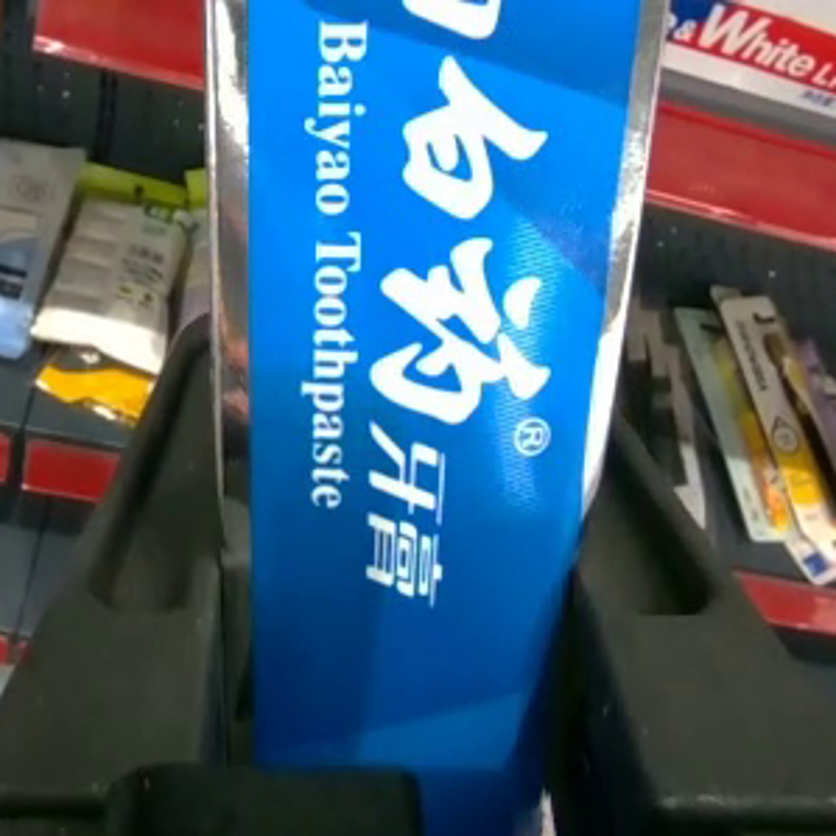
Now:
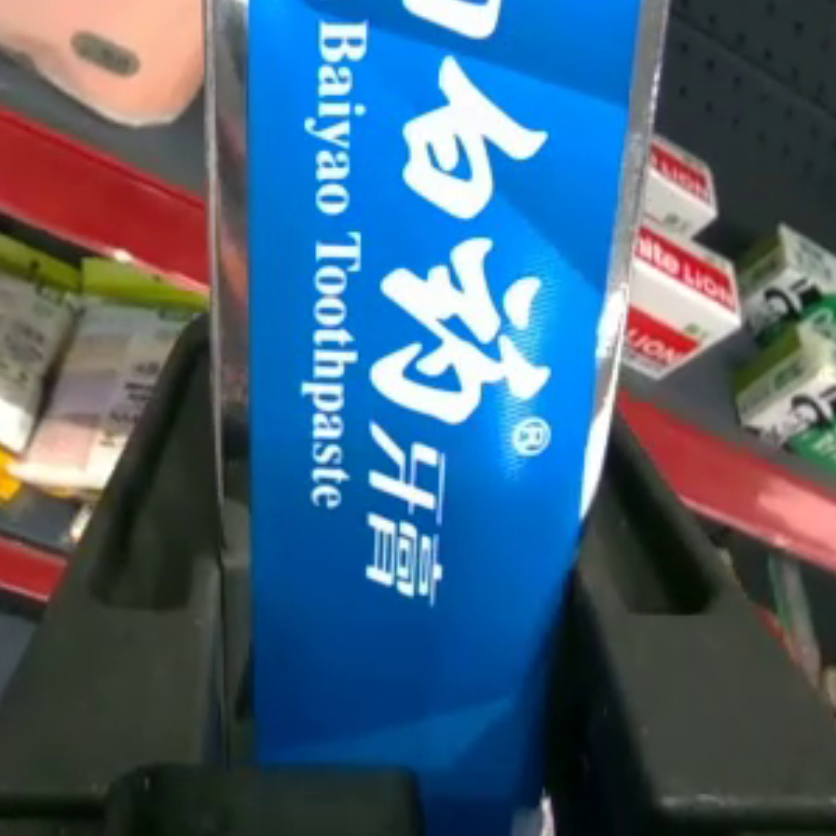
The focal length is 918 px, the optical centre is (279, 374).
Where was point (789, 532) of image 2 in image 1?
out of view
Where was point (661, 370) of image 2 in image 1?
out of view
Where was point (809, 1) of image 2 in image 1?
out of view
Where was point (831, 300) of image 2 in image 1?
out of view
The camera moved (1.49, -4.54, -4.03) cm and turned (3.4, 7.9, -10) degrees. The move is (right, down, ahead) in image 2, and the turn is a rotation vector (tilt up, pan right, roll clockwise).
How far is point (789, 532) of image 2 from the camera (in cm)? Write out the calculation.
Same point in image 1: out of view, so can't triangulate
Estimated depth ≈ 49.4 cm
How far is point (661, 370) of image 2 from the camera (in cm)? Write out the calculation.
Same point in image 1: out of view, so can't triangulate
Estimated depth ≈ 45.5 cm
